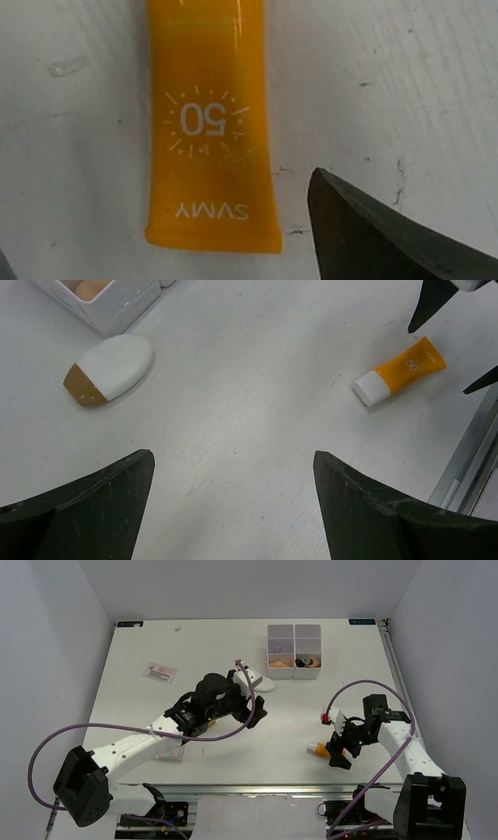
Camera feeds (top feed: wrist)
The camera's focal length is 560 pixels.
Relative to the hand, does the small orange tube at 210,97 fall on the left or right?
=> right
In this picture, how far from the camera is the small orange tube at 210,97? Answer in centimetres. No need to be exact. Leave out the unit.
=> 16
